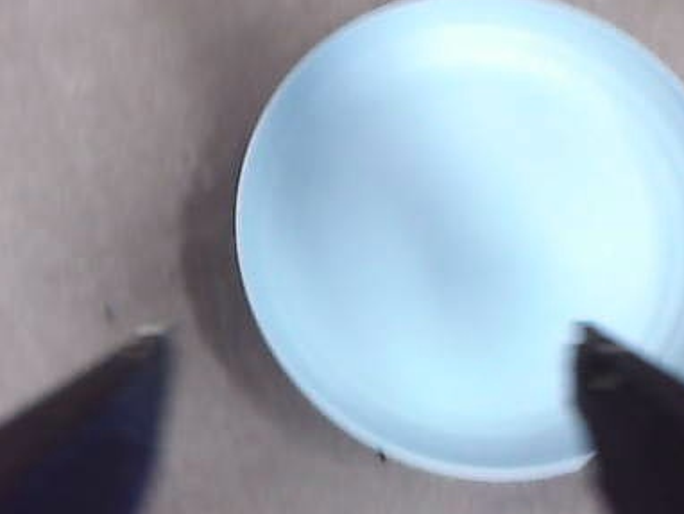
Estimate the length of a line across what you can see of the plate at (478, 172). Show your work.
Real size ≈ 20.4 cm
Edges: (287, 373), (681, 84)
Apparent size = √((681 - 287)² + (373 - 84)²) = 489 px
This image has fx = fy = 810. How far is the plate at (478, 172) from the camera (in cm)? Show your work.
Distance from the camera = focal length · real size / apparent size = 810 · 20.4 / 489 = 33.8 cm
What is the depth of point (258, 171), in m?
0.337
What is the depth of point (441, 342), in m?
0.329
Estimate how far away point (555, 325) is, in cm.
33.1
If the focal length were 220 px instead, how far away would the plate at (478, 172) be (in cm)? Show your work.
Distance from the camera = focal length · real size / apparent size = 220 · 20.4 / 489 = 9.2 cm
